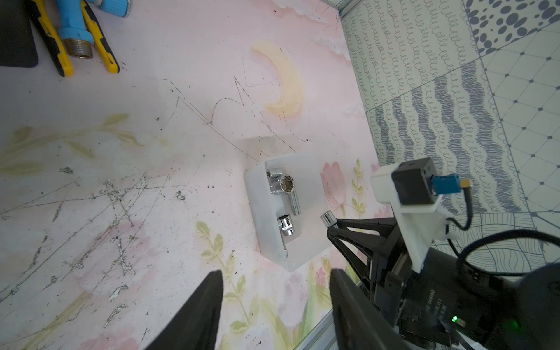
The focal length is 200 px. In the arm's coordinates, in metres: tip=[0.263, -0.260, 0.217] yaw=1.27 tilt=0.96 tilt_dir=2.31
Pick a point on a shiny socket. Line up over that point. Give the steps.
Shiny socket: pixel (327, 218)
Going straight down, the gripper lands at: (183, 256)
Offset right in the image ≈ 0.162 m
Offset up in the image ≈ 0.044 m
Image right, in the arm's axes = (cos(yaw), sin(yaw)) = (cos(1.27), sin(1.27)) = (0.296, 0.955)
Image up, in the arm's axes = (-sin(yaw), cos(yaw)) = (-0.955, 0.296)
Move = offset right × image right + offset up × image up = 0.162 × (0.296, 0.955) + 0.044 × (-0.955, 0.296) = (0.006, 0.168) m
Goal = tip + move = (0.263, -0.260) + (0.006, 0.168) = (0.269, -0.092) m
Distance to move = √(0.006² + 0.168²) = 0.168 m
Lined up before the move (within 0.02 m)? 0.168 ≥ 0.02, so no
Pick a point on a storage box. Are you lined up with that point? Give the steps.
Storage box: pixel (257, 194)
Going straight down, the gripper lands at: (183, 256)
Offset right in the image ≈ 0.082 m
Offset up in the image ≈ 0.078 m
Image right, in the arm's axes = (cos(yaw), sin(yaw)) = (cos(1.27), sin(1.27)) = (0.296, 0.955)
Image up, in the arm's axes = (-sin(yaw), cos(yaw)) = (-0.955, 0.296)
Move = offset right × image right + offset up × image up = 0.082 × (0.296, 0.955) + 0.078 × (-0.955, 0.296) = (-0.050, 0.101) m
Goal = tip + move = (0.263, -0.260) + (-0.050, 0.101) = (0.213, -0.159) m
Distance to move = √((-0.050)² + 0.101²) = 0.113 m
Lined up (within 0.02 m)? 0.113 ≥ 0.02, so no
